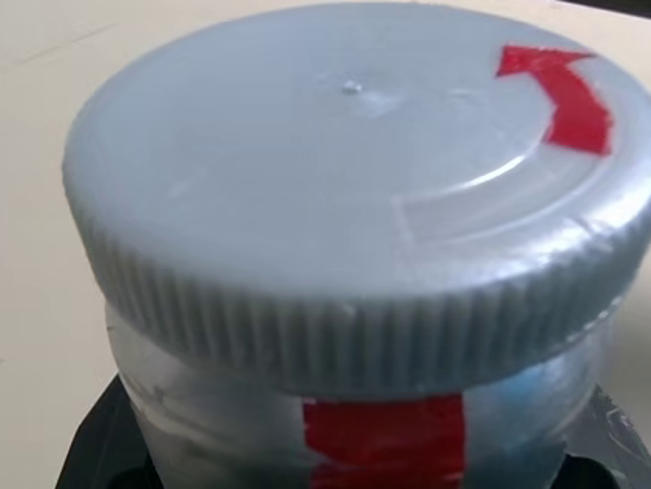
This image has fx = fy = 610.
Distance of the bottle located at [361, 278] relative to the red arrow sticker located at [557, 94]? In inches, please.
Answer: 1.4in
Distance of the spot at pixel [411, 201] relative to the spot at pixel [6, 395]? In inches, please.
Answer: 8.6in
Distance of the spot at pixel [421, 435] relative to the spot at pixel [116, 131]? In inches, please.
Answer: 1.8in
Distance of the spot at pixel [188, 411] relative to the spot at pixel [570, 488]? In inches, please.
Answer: 2.1in
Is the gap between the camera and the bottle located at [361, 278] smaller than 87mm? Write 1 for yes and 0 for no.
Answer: 1
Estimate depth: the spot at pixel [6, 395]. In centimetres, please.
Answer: 22.2cm
